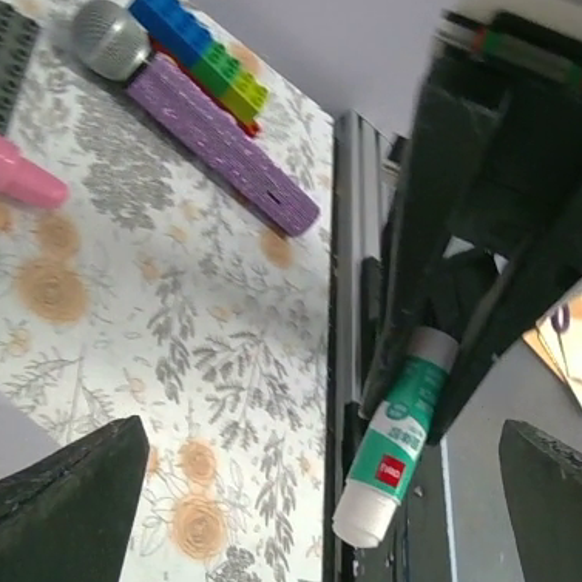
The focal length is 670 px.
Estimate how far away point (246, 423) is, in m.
0.481
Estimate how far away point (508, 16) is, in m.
0.167
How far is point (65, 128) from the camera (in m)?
0.464
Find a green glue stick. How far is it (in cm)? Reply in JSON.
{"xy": [391, 445], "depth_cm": 22.2}
